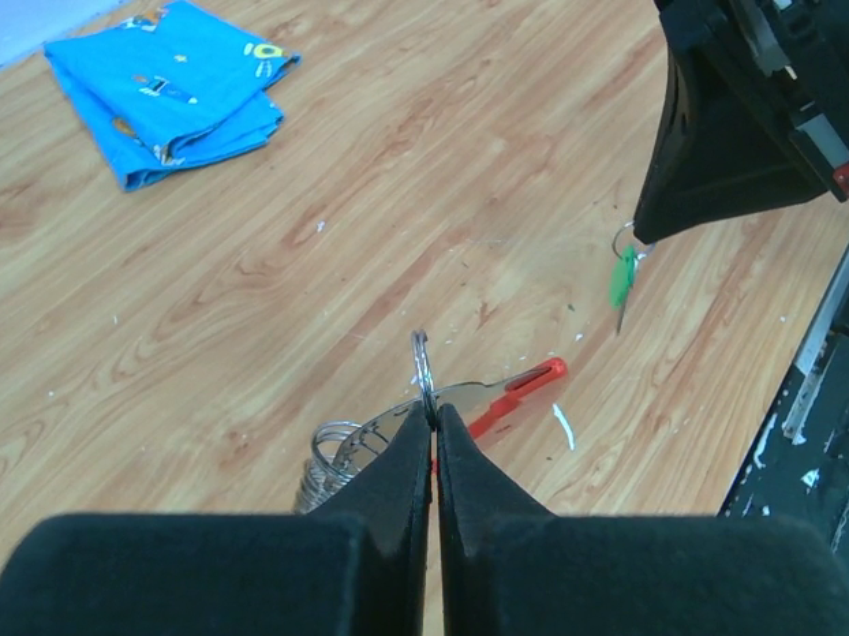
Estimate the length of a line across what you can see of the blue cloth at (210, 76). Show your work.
Physical size ~ 19.0 cm
Edges: (83, 119), (288, 51)
Size in the image = sqrt((288 - 83)**2 + (119 - 51)**2) = 216 px
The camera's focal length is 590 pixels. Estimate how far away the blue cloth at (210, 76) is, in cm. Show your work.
Depth = focal length * physical size / size in the image = 590 * 19.0 / 216 = 51.9 cm
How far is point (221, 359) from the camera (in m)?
0.409
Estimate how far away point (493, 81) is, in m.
0.572
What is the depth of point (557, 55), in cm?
59.7
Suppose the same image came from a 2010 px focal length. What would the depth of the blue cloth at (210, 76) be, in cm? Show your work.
Depth = focal length * physical size / size in the image = 2010 * 19.0 / 216 = 176.8 cm
